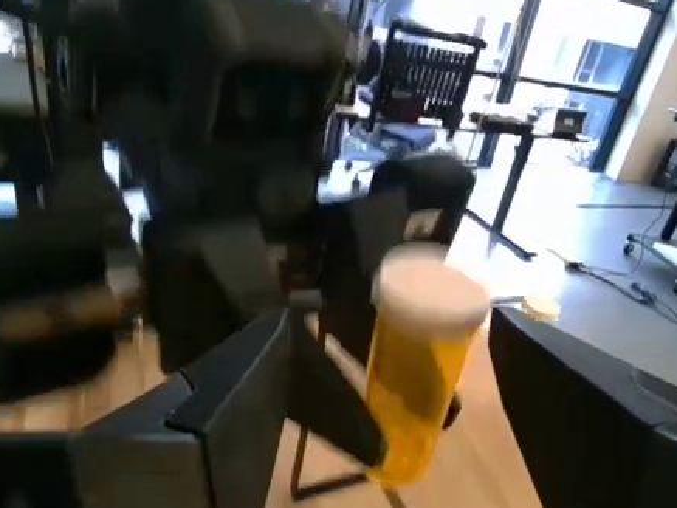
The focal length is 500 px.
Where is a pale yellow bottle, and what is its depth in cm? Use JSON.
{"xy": [431, 302], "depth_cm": 11.0}
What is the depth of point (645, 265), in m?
3.328
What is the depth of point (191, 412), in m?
0.062
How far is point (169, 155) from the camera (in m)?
0.175
